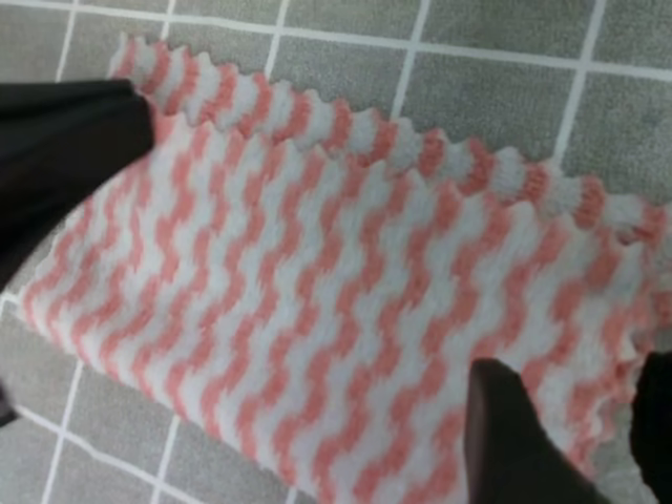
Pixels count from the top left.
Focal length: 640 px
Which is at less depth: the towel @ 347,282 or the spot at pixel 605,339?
The spot at pixel 605,339
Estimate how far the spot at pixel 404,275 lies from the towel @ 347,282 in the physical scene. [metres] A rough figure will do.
About 0.02 metres
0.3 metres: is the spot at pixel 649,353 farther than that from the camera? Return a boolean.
False
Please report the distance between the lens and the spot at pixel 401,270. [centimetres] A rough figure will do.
About 18 centimetres
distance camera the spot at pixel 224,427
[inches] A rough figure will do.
About 8 inches
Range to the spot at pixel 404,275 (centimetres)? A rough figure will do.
About 18 centimetres
